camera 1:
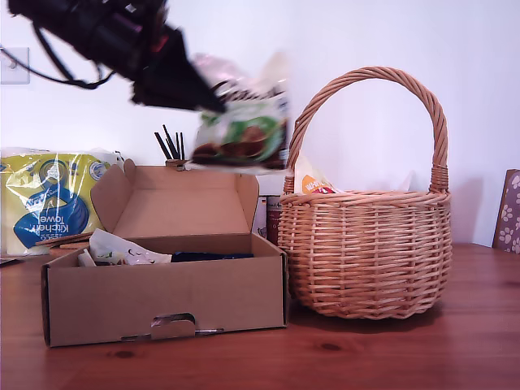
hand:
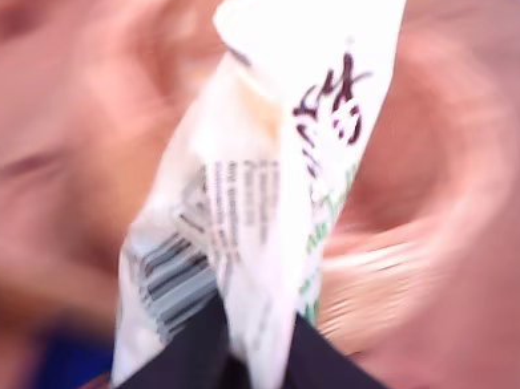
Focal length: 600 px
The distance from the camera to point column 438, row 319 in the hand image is 14.9 inches.
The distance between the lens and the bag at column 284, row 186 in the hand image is 3.7 inches.
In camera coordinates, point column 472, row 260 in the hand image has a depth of 16.1 inches.
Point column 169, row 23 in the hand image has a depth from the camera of 12.2 inches.
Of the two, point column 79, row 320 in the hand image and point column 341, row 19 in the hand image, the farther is point column 79, row 320 in the hand image.
